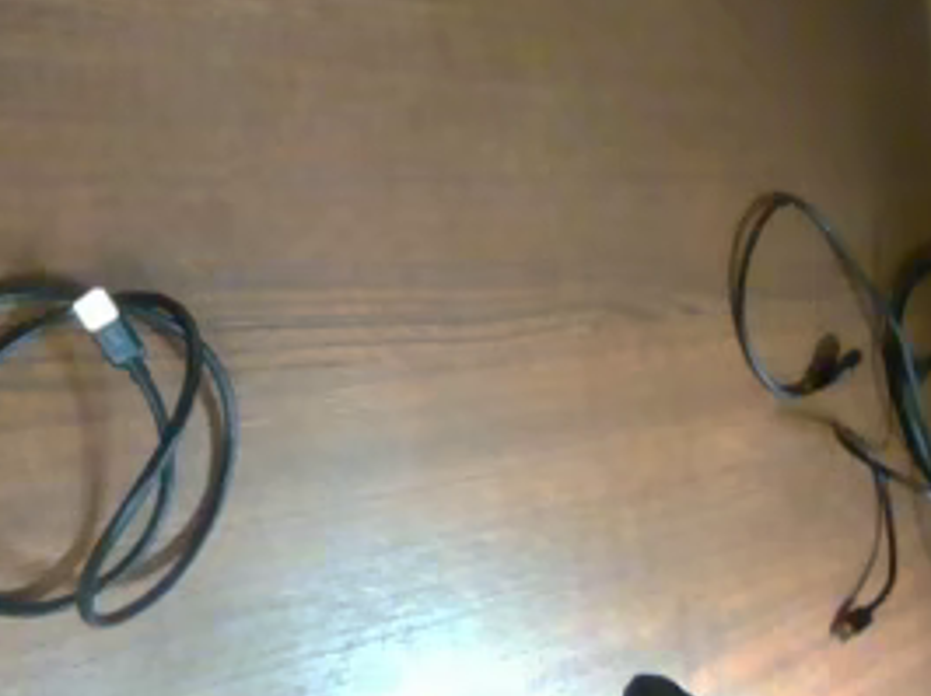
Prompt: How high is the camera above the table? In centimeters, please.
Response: 44.5

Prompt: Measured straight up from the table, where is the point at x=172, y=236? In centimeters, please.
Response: 0.0

